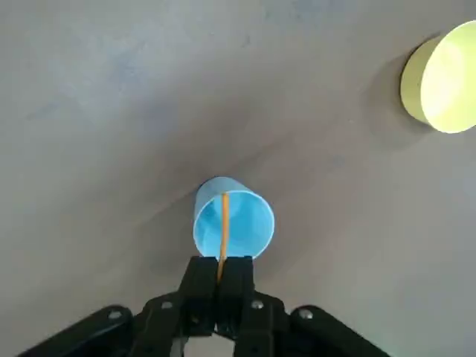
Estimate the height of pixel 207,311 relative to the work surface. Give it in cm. 22.5
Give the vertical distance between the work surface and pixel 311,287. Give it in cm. 0.0
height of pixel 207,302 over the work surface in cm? 22.4
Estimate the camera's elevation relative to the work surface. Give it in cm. 31.1
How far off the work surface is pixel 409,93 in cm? 2.2
